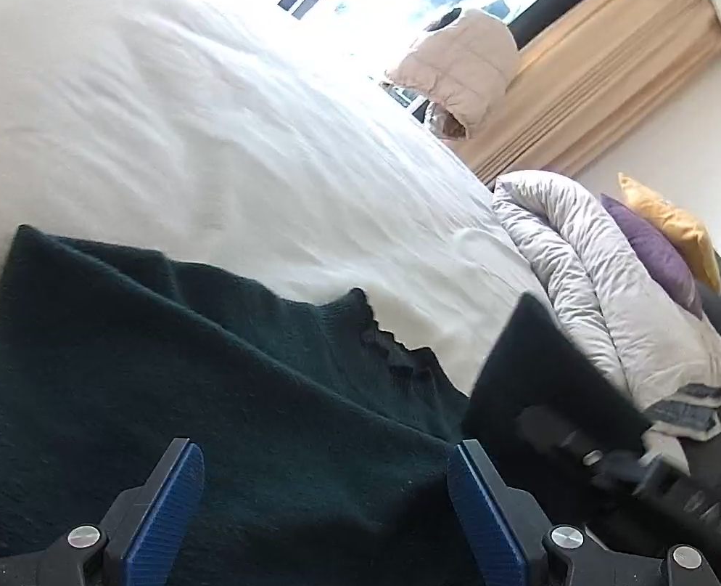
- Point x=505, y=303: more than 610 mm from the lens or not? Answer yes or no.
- yes
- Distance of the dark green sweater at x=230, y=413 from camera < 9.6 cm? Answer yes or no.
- no
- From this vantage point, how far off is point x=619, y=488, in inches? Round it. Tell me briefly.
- The distance between the lens and point x=619, y=488 is 6 in.
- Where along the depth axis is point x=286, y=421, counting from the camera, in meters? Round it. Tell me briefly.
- The estimated depth of point x=286, y=421 from the camera is 0.22 m.
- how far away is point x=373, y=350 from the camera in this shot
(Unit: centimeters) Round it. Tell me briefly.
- Measured from the camera, point x=373, y=350 is 34 cm away.
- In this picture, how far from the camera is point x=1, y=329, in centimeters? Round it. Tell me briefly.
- The range from the camera to point x=1, y=329 is 14 cm.
